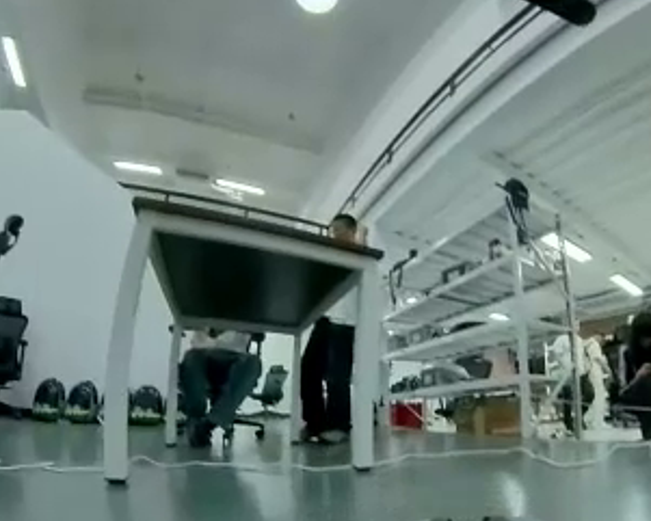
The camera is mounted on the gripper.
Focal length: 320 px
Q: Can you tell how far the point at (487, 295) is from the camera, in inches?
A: About 93.4 in.
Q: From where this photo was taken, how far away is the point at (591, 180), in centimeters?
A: It's roughly 270.3 cm from the lens.
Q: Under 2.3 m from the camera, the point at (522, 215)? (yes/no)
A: Yes.
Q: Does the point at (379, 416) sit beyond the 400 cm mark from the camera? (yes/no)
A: No.
